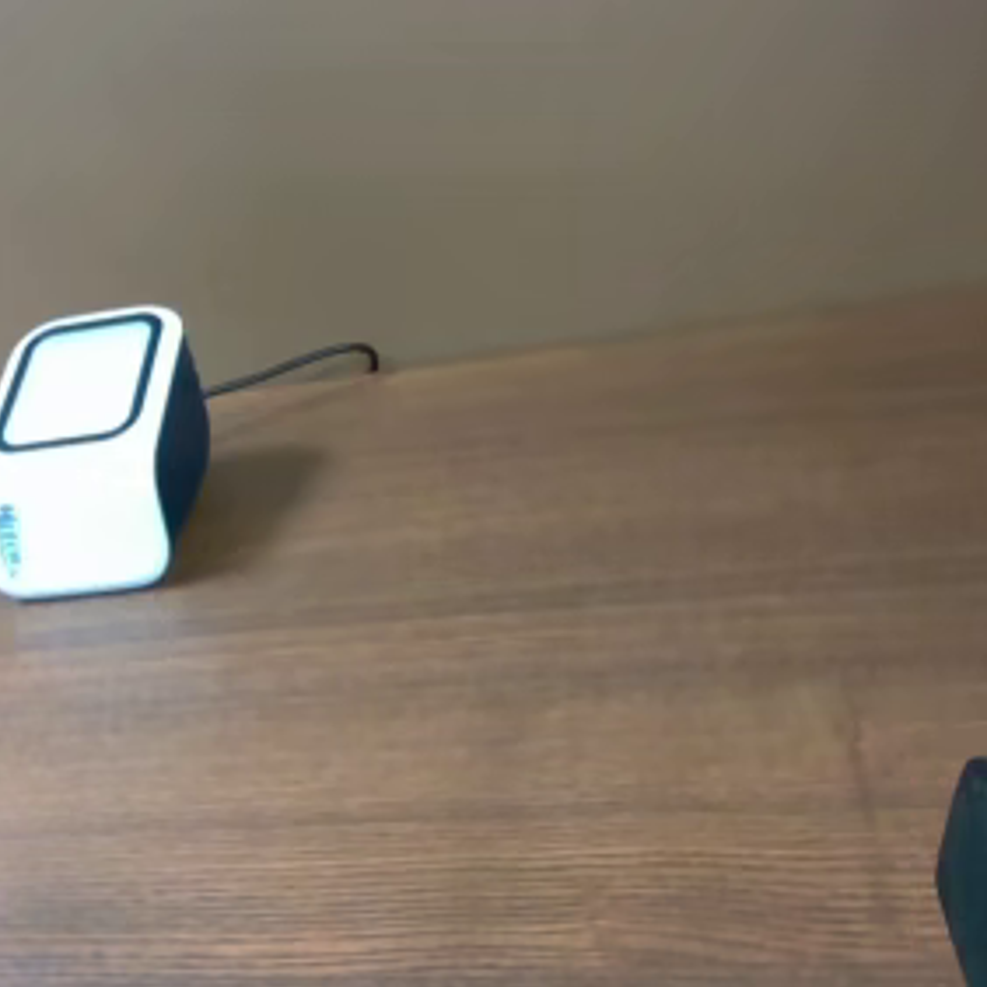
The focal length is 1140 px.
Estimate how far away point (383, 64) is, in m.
0.57
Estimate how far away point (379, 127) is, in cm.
59.0
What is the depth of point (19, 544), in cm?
49.1
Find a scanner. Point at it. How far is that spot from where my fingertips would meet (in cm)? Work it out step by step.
Where the fingertips would meet: at (393, 812), depth ≈ 9.5 cm
Scanner: at (82, 456), depth ≈ 48.4 cm
Forward = object depth - fingertip depth = 48.4 - 9.5 = 38.9 cm
Right of the fingertips ≈ -13.3 cm
Down from the fingertips ≈ -0.9 cm
Distance = √(forward² + right² + down²) = √(38.9² + (-13.3)² + (-0.9)²) = 41.1 cm
